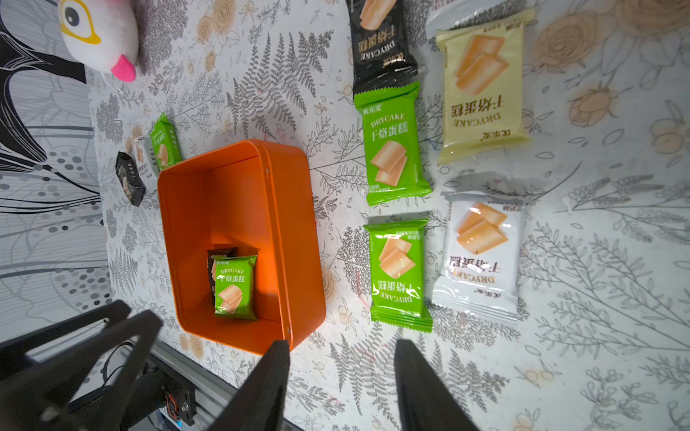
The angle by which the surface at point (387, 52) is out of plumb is 87 degrees.
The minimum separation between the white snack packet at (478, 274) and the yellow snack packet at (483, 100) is 2.0 centimetres.
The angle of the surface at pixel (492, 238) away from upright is 83 degrees.
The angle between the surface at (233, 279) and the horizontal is 25 degrees.
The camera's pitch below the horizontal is 60 degrees.
